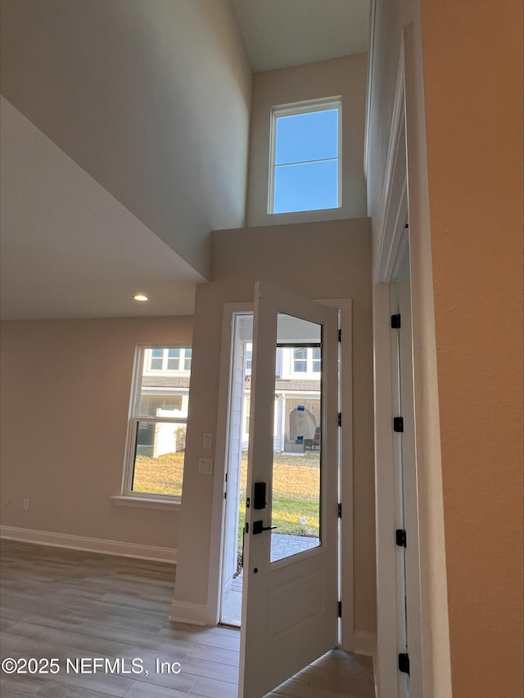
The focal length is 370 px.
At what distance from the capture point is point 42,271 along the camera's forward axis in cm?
297

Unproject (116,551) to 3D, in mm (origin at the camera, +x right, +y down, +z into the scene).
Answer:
(-1525, 2122, 3900)

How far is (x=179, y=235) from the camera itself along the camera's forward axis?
102 inches

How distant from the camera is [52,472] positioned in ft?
14.0

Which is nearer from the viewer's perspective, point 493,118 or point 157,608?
point 493,118

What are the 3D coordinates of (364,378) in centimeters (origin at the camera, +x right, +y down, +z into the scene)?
(72, 21, 262)

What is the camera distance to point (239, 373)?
10.2 feet

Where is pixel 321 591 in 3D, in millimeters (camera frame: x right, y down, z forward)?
(368, 1503, 2305)

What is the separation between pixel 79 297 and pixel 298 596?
3151mm

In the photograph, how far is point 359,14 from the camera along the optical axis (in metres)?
3.67

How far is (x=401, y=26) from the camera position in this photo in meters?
1.06

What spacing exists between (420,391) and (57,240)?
248cm

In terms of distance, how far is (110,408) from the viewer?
13.9ft

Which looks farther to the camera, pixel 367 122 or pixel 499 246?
pixel 367 122

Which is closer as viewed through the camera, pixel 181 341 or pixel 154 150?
pixel 154 150

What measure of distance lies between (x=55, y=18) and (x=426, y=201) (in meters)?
1.80

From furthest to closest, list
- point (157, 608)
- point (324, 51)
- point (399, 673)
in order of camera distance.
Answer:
point (324, 51)
point (157, 608)
point (399, 673)

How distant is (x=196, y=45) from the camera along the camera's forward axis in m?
2.83

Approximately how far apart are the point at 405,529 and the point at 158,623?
188cm

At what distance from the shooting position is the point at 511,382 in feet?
1.89

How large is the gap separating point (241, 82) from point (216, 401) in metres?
3.36

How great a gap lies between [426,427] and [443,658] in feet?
1.18

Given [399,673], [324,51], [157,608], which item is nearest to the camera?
[399,673]
